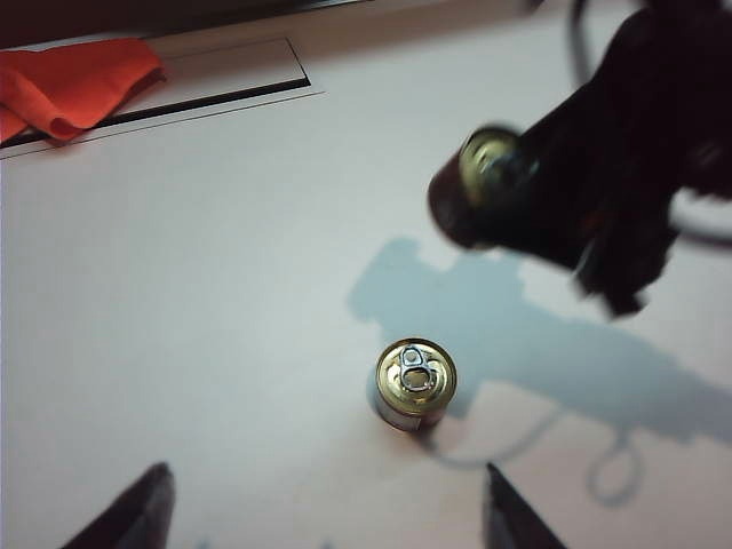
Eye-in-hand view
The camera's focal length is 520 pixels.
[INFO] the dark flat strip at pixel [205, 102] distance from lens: 21.5 inches
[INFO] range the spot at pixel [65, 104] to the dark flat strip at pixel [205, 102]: 5.1 inches
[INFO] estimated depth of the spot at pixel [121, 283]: 16.5 inches
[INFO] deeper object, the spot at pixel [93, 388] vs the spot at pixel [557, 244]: the spot at pixel [93, 388]
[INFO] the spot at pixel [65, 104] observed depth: 20.1 inches
